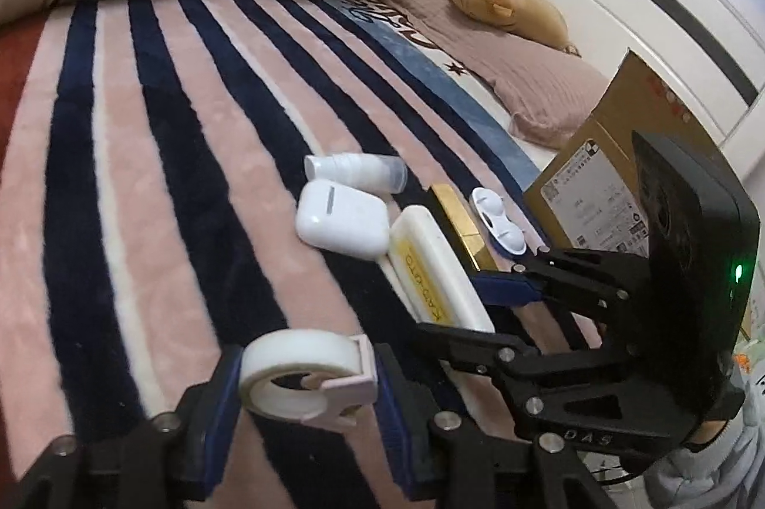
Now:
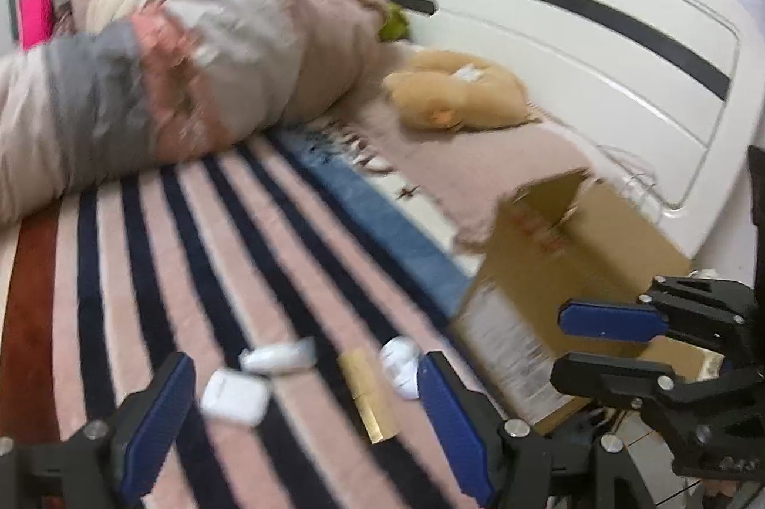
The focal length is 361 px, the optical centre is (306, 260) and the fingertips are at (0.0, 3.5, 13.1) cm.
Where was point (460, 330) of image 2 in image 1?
[536, 200]
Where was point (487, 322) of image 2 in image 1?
[578, 191]
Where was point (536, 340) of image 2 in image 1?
[638, 214]
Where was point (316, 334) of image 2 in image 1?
[400, 158]
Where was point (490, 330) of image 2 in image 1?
[582, 200]
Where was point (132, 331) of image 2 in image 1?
[134, 122]
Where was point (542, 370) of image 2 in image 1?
[643, 248]
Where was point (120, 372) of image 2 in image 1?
[111, 167]
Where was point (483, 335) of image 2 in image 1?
[573, 204]
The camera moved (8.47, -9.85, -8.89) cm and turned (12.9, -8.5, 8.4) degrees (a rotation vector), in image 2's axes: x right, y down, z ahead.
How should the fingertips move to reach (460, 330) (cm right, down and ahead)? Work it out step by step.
Same point in image 1: (536, 200)
Lens distortion: too large to triangulate
Depth by eye ~ 33.4 cm
Right of the camera ~ 15.5 cm
Down from the camera ~ 7.0 cm
Offset = (right, down, depth) - fingertips = (15.5, 7.0, 33.4) - (0.0, 3.5, 13.1) = (15.5, 3.5, 20.3) cm
Between the fingers? no
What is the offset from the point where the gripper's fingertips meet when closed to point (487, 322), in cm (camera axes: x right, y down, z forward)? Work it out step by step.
Same point in image 1: (578, 191)
Lens distortion: too large to triangulate
Depth by eye ~ 29.1 cm
Right of the camera ~ 16.2 cm
Down from the camera ~ 5.5 cm
Offset = (right, down, depth) - fingertips = (16.2, 5.5, 29.1) - (0.0, 3.5, 13.1) = (16.2, 2.0, 16.0) cm
Between the fingers? no
